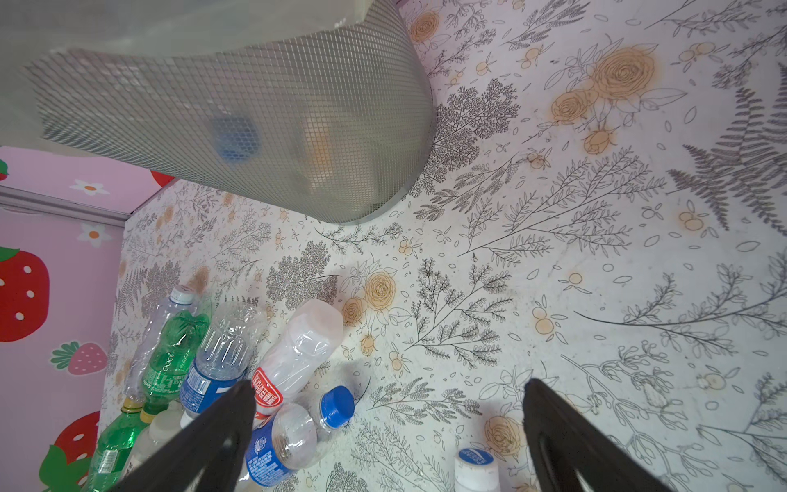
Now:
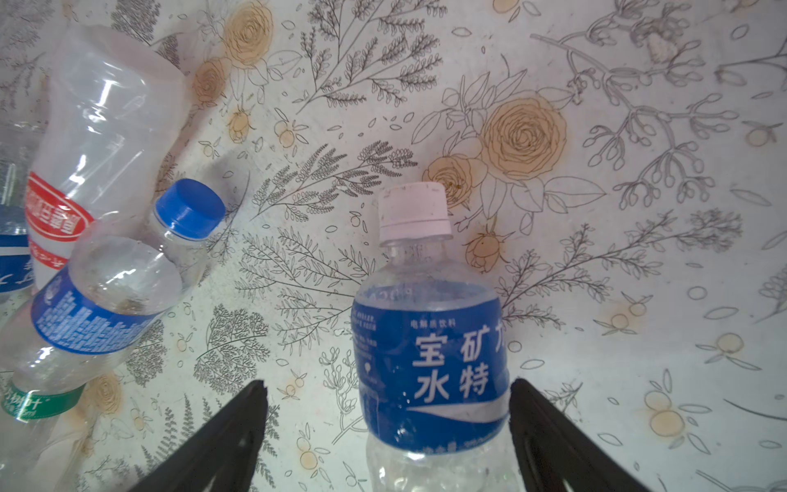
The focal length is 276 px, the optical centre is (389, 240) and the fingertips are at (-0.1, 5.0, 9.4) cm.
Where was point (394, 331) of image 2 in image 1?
out of view
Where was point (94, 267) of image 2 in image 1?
[284, 438]
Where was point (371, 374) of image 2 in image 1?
out of view
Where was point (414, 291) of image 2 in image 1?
out of view
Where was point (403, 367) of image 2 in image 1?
out of view
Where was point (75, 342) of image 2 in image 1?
[263, 479]
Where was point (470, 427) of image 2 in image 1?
out of view
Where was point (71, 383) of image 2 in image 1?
out of view
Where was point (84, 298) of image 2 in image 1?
[276, 457]
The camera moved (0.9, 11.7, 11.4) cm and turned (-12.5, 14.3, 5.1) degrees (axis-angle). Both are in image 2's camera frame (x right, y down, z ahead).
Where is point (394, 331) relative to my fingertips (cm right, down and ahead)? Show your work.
Match in image 1: out of view, so can't triangulate
Depth ≈ 9.5 cm
Right of the camera ≈ 0.2 cm
Down from the camera ≈ 2.9 cm
Offset = (right, down, depth) − fingertips = (0.2, 2.9, 9.5) − (-0.1, 5.0, 9.4) = (0.3, -2.1, 0.1) cm
If I closed now, would that point be between the fingertips? no
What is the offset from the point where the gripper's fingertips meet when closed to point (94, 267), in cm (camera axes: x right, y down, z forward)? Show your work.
Match in image 1: (284, 438)
Lens distortion: small
Corrected for the turn = (284, 438) rotated by (12.5, -14.3, -5.1) degrees = (232, 386)
Shift in x = 232 − 94 = 138 px
Pixels from centre = 232 − 389 = -157 px
Depth = (focal length × move right − pixels from centre × move ahead) ÷ shift = (276 × 0.9 − (-157) × 11.4) ÷ 138 = (248.4 − (-1789.8)) ÷ 138 = 2038.2 ÷ 138 = 14.8 cm
Right of the camera = (x − centre x) × depth ÷ focal length = (94 − 389) × 14.8 ÷ 276 = -15.8 cm
Down from the camera = (y − centre y) × depth ÷ focal length = (267 − 240) × 14.8 ÷ 276 = 1.4 cm
Offset = (right, down, depth) − fingertips = (-15.8, 1.4, 14.8) − (-0.1, 5.0, 9.4) = (-15.7, -3.6, 5.4) cm
If I closed now, would that point be between the fingertips? no
